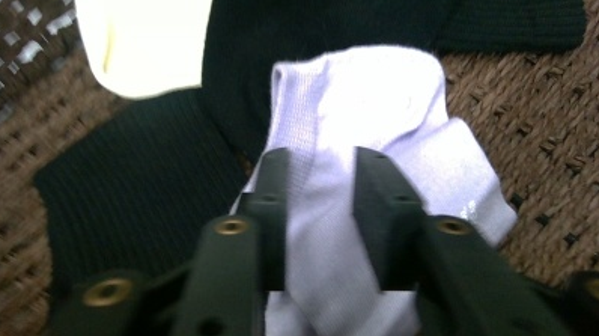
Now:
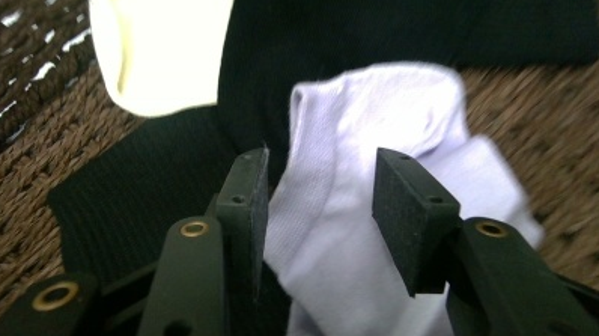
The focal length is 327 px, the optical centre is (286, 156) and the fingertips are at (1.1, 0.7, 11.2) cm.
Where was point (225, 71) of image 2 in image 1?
[208, 53]
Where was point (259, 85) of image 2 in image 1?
[242, 67]
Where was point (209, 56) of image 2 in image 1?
[194, 38]
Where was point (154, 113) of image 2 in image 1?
[140, 95]
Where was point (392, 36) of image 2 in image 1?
[372, 19]
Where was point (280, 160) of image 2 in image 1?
[261, 138]
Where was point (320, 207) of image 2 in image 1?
[299, 185]
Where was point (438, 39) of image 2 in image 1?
[419, 23]
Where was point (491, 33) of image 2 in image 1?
[473, 19]
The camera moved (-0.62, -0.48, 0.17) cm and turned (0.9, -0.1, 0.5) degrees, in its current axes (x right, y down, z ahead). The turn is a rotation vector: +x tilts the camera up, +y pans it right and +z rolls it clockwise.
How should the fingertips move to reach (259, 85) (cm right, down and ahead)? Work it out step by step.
In image 1: (242, 67)
Lens distortion: small
With the camera's turn undone = (242, 67) rotated by (-0.9, 0.1, -0.5) degrees = (242, 73)
Parallax in x = 242 − 259 = -17 px
Pixels from centre = 242 − 286 = -44 px
Depth = (focal length × move right − pixels from centre × move ahead) ÷ parallax = (327 × (-0.62) − (-44) × 0.17) ÷ (-17) = (-202.74 − (-7.48)) ÷ (-17) = -195.26 ÷ (-17) = 11.5 cm
Right of the camera = (x − centre x) × depth ÷ focal length = (259 − 286) × 11.5 ÷ 327 = -0.9 cm
Down from the camera = (y − centre y) × depth ÷ focal length = (85 − 156) × 11.5 ÷ 327 = -2.5 cm
From the fingertips = (right, down, depth) − fingertips = (-0.9, -2.5, 11.5) − (1.1, 0.7, 11.2) = (-2.0, -3.2, 0.3) cm
Between the fingers? no
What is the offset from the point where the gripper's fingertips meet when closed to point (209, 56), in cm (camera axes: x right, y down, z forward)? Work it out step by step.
In image 1: (194, 38)
Lens distortion: small
With the camera's turn undone = (194, 38) rotated by (-0.9, 0.1, -0.5) degrees = (194, 45)
Parallax in x = 194 − 209 = -15 px
Pixels from centre = 194 − 286 = -92 px
Depth = (focal length × move right − pixels from centre × move ahead) ÷ parallax = (327 × (-0.62) − (-92) × 0.17) ÷ (-15) = (-202.74 − (-15.64)) ÷ (-15) = -187.1 ÷ (-15) = 12.5 cm
Right of the camera = (x − centre x) × depth ÷ focal length = (209 − 286) × 12.5 ÷ 327 = -2.9 cm
Down from the camera = (y − centre y) × depth ÷ focal length = (56 − 156) × 12.5 ÷ 327 = -3.8 cm
From the fingertips = (right, down, depth) − fingertips = (-2.9, -3.8, 12.5) − (1.1, 0.7, 11.2) = (-4.0, -4.5, 1.3) cm
Between the fingers? no
